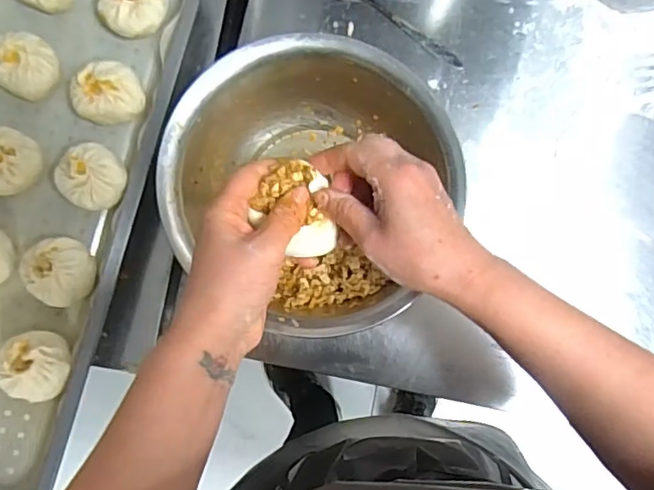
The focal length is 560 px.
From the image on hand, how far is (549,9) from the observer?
0.625 metres

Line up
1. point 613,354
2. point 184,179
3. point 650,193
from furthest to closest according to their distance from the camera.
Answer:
point 650,193
point 184,179
point 613,354

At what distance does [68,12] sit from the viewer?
62.3 cm

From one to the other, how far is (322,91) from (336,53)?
0.053 metres

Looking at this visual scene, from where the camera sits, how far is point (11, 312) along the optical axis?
60.4cm

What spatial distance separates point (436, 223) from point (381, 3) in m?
0.368

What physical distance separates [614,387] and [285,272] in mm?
345

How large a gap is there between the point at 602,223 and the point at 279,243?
407mm

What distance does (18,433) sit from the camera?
592 mm

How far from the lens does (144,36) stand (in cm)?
60.2

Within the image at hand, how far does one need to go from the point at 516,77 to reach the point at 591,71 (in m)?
0.087

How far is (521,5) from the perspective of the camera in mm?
629

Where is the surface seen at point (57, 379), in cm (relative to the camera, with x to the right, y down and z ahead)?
(-24.6, 12.9, 55.9)

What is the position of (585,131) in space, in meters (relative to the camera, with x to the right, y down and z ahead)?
(0.293, -0.127, 0.607)

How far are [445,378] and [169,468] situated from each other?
0.319 meters

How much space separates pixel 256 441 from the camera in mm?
1382

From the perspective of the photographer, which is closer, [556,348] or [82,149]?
[556,348]

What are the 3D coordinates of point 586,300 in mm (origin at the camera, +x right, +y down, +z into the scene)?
(299, 64, 604)

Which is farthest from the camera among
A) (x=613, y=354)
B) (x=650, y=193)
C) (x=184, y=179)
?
(x=650, y=193)

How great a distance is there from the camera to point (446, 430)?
2.109 feet

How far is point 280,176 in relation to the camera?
1.349 ft

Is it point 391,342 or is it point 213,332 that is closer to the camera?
point 213,332
